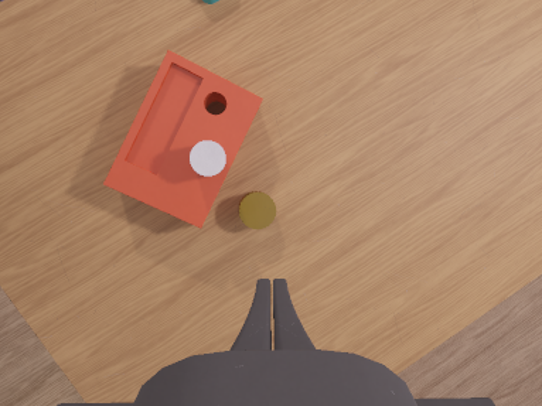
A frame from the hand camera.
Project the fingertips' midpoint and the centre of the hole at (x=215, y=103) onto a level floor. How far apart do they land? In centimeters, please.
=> 12 centimetres.
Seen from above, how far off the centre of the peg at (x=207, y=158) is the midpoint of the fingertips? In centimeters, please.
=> 7 centimetres.
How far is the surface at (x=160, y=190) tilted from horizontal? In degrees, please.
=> 0°.
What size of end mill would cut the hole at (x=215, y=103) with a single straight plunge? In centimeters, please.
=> 2 centimetres.
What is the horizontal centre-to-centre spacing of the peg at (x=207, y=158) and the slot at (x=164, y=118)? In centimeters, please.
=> 6 centimetres.
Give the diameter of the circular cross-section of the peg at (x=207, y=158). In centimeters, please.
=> 3 centimetres.
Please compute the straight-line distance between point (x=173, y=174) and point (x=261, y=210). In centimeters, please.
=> 10 centimetres.
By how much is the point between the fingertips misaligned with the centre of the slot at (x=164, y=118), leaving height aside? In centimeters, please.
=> 13 centimetres.
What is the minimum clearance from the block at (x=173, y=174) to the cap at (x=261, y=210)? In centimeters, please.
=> 3 centimetres.
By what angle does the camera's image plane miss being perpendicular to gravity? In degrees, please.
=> 9°.
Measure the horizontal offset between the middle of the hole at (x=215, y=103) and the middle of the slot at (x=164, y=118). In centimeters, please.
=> 5 centimetres.
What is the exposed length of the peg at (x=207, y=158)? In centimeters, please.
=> 3 centimetres.
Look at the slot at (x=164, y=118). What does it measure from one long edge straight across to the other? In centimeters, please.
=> 3 centimetres.
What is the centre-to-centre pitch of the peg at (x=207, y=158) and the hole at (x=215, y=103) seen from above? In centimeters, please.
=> 6 centimetres.
